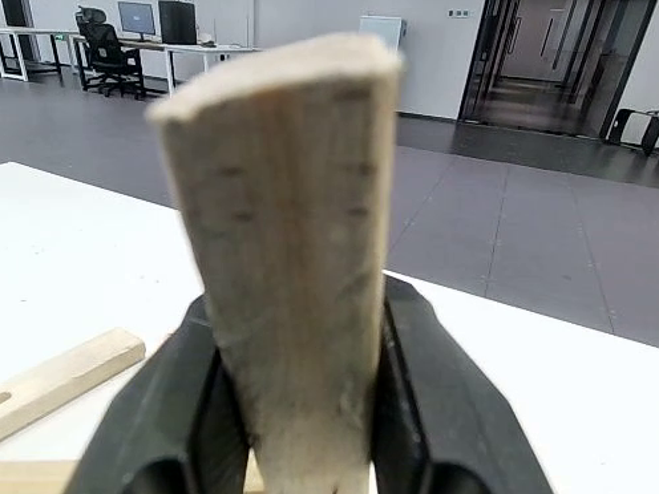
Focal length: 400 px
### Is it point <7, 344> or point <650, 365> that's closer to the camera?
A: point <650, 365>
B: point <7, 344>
B

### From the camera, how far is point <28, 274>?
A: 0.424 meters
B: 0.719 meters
A

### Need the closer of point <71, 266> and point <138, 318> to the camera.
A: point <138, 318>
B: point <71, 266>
A

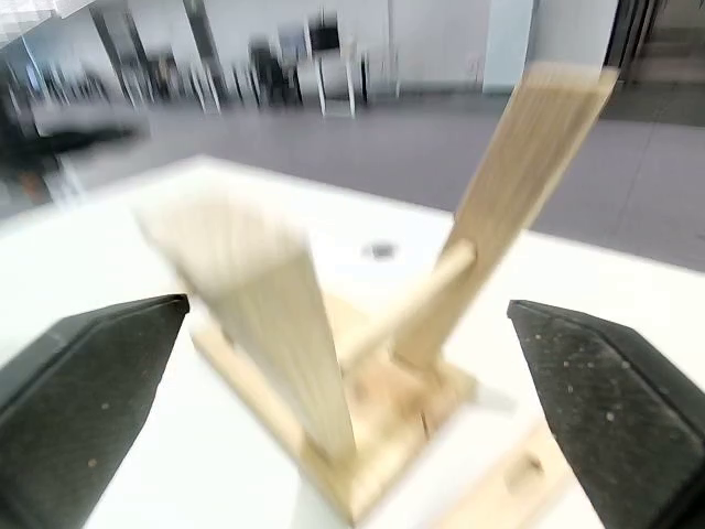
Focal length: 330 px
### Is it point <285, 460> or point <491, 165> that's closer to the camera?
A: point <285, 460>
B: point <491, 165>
B

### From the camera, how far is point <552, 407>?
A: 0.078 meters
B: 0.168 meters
A

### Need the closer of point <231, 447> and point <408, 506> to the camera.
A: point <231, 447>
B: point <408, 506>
B

